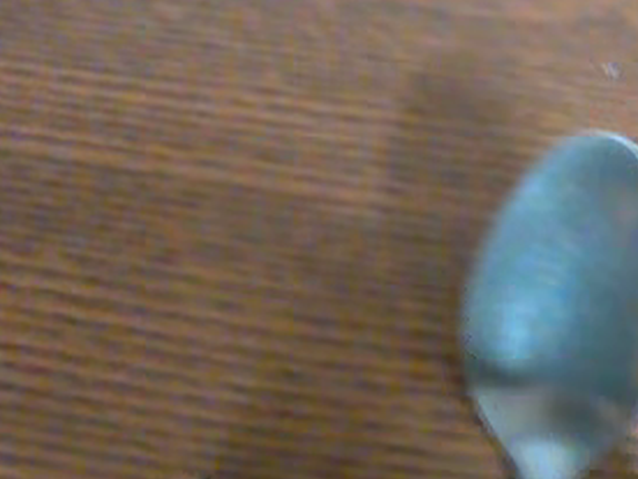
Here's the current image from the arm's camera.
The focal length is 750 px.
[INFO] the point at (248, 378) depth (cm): 11
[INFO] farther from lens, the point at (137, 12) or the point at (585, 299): point at (137, 12)
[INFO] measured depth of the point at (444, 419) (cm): 10
